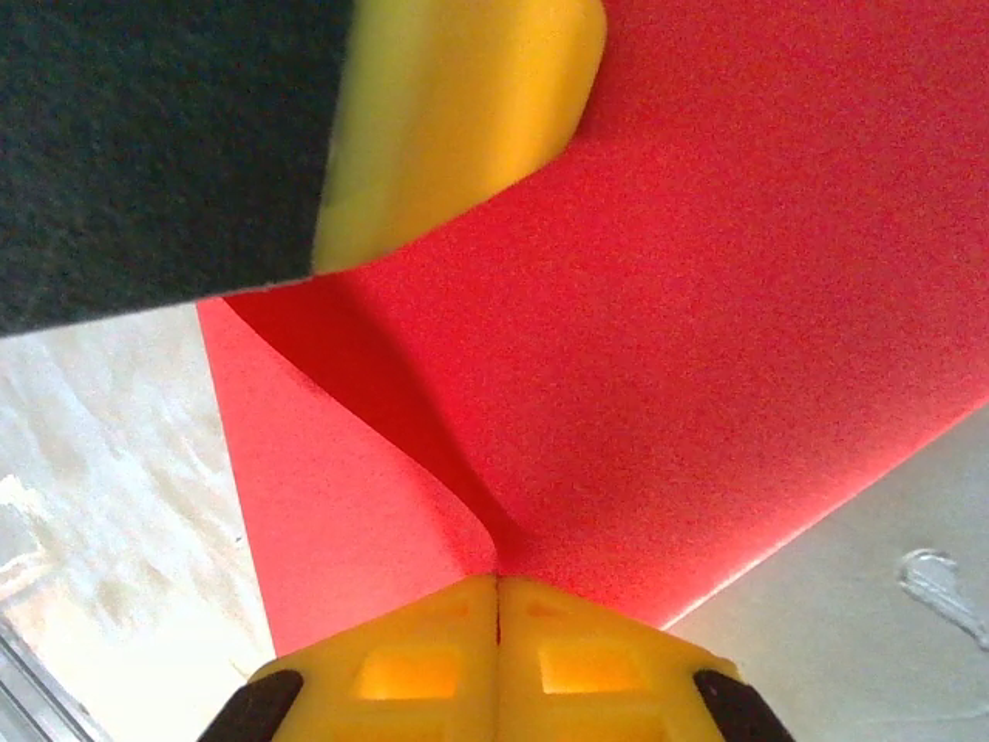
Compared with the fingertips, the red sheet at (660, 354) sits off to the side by 19 mm to the right.
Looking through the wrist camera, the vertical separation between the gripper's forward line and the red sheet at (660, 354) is 43 mm up.
